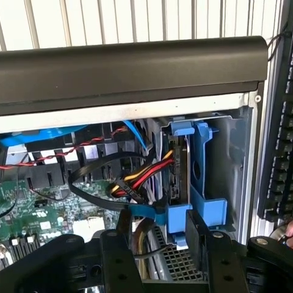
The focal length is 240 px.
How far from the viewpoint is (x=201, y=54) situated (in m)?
0.161

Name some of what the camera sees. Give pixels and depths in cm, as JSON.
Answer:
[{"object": "disk", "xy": [180, 168], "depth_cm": 20.1}]

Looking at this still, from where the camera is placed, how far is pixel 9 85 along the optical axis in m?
0.144

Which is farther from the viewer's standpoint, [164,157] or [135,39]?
[135,39]

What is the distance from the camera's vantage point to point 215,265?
0.080 metres

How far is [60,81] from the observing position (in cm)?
14.9

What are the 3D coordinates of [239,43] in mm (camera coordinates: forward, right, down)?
(167, 64, -72)

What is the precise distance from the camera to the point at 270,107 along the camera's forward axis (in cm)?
37.5

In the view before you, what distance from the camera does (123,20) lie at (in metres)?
0.305

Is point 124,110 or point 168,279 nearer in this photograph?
point 124,110

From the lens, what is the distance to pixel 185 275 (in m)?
0.256

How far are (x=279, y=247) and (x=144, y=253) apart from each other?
0.727 feet

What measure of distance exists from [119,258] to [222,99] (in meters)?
0.132

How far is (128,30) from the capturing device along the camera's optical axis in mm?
309

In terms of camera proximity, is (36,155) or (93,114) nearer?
(93,114)

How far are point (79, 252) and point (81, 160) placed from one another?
0.159 m

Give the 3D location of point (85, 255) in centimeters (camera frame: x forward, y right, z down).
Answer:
(9.6, -2.5, 4.4)

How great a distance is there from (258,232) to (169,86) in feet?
1.323
